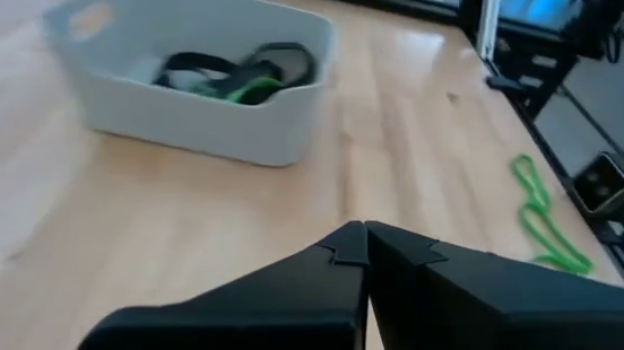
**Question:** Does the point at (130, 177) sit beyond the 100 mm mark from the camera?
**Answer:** yes

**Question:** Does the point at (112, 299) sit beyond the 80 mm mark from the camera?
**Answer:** yes

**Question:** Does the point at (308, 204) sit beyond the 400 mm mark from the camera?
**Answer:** no

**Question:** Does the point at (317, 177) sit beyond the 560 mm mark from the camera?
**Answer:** no

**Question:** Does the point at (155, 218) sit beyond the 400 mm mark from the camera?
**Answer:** no

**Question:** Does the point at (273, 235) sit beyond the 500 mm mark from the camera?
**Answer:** no

